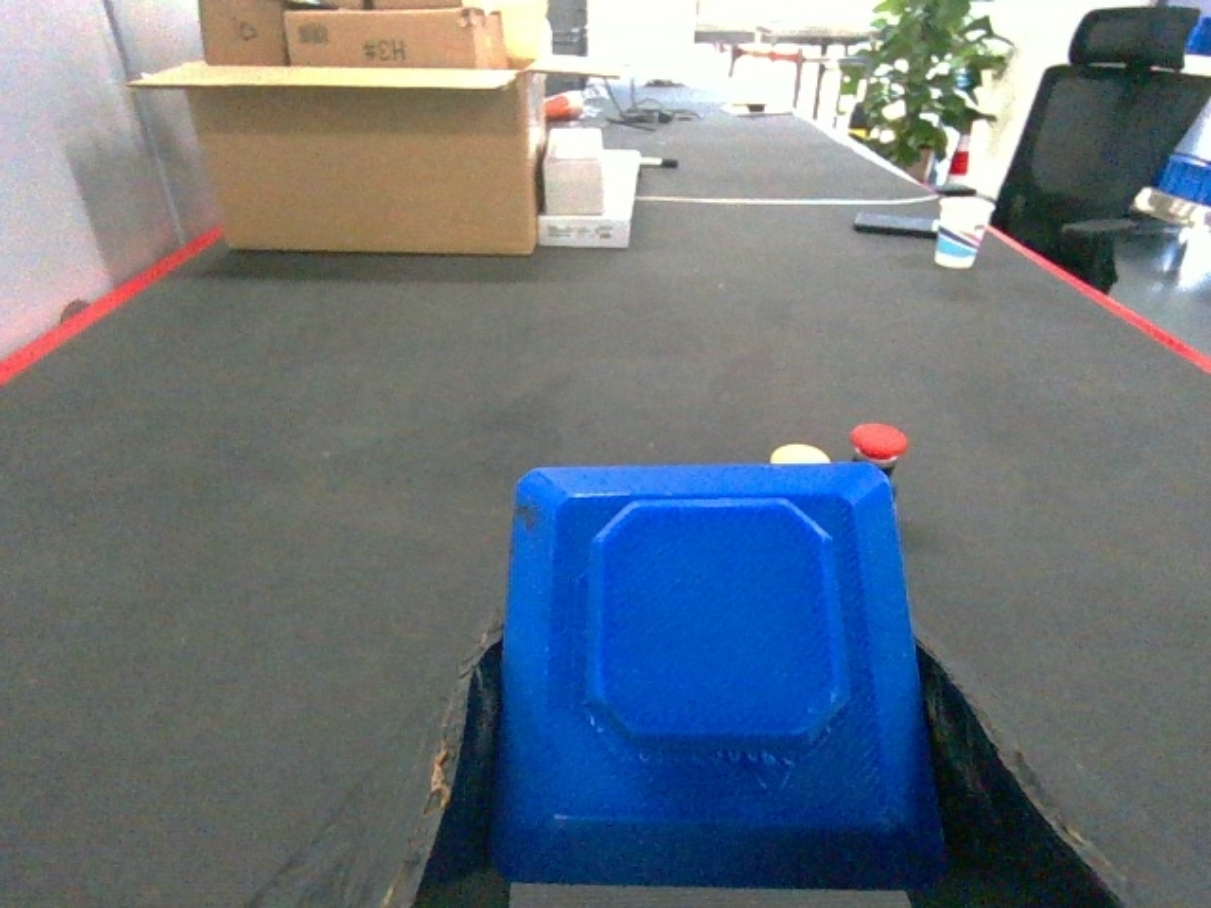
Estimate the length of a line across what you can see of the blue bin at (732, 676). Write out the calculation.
Real size ≈ 4.0 cm
Edge pixels: (504, 676), (916, 676)
Apparent size = 916 − 504 = 412 px
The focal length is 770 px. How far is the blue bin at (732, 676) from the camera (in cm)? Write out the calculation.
Depth = focal length × real size / apparent size = 770 × 4.0 / 412 = 7.5 cm
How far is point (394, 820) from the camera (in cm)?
6.5
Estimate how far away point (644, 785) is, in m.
0.07
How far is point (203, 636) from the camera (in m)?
0.49
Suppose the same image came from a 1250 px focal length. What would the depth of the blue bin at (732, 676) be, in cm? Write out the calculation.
Depth = focal length × real size / apparent size = 1250 × 4.0 / 412 = 12.1 cm
